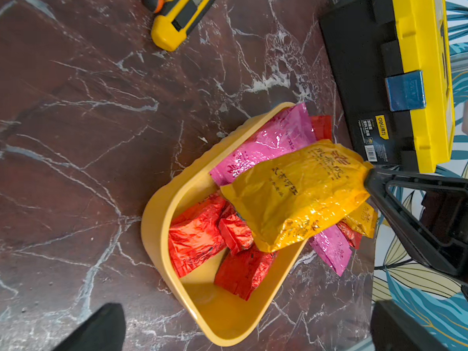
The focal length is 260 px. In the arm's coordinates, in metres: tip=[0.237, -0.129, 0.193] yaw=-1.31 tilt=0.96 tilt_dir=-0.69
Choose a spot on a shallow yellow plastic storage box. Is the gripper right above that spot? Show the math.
Shallow yellow plastic storage box: at (226, 316)
Where the gripper would land: (80, 235)
Gap right in the picture ≈ 0.120 m
Gap up in the picture ≈ -0.092 m
Picture right, in the arm's axes = (cos(yaw), sin(yaw)) = (cos(-1.31), sin(-1.31)) = (0.258, -0.966)
Picture up, in the arm's axes = (-sin(yaw), cos(yaw)) = (0.966, 0.258)
Move = gap right × picture right + gap up × picture up = 0.120 × (0.258, -0.966) + (-0.092) × (0.966, 0.258) = (-0.058, -0.140) m
Target = tip + move = (0.237, -0.129) + (-0.058, -0.140) = (0.179, -0.269) m
Distance to move = √((-0.058)² + (-0.140)²) = 0.152 m
Lined up (within 0.02 m)? 0.152 ≥ 0.02, so no
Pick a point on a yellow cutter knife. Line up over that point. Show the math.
Yellow cutter knife: at (189, 0)
Where the gripper would land: (80, 235)
Gap right in the picture ≈ 0.089 m
Gap up in the picture ≈ 0.212 m
Picture right, in the arm's axes = (cos(yaw), sin(yaw)) = (cos(-1.31), sin(-1.31)) = (0.258, -0.966)
Picture up, in the arm's axes = (-sin(yaw), cos(yaw)) = (0.966, 0.258)
Move = gap right × picture right + gap up × picture up = 0.089 × (0.258, -0.966) + 0.212 × (0.966, 0.258) = (0.228, -0.031) m
Target = tip + move = (0.237, -0.129) + (0.228, -0.031) = (0.465, -0.160) m
Distance to move = √(0.228² + (-0.031)²) = 0.230 m
Lined up already (within 0.02 m)? 0.230 ≥ 0.02, so no
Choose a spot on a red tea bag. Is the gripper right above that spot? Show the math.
Red tea bag: at (244, 268)
Where the gripper would land: (80, 235)
Gap right in the picture ≈ 0.149 m
Gap up in the picture ≈ -0.053 m
Picture right, in the arm's axes = (cos(yaw), sin(yaw)) = (cos(-1.31), sin(-1.31)) = (0.258, -0.966)
Picture up, in the arm's axes = (-sin(yaw), cos(yaw)) = (0.966, 0.258)
Move = gap right × picture right + gap up × picture up = 0.149 × (0.258, -0.966) + (-0.053) × (0.966, 0.258) = (-0.013, -0.158) m
Target = tip + move = (0.237, -0.129) + (-0.013, -0.158) = (0.224, -0.287) m
Distance to move = √((-0.013)² + (-0.158)²) = 0.159 m
Lined up (within 0.02 m)? 0.159 ≥ 0.02, so no
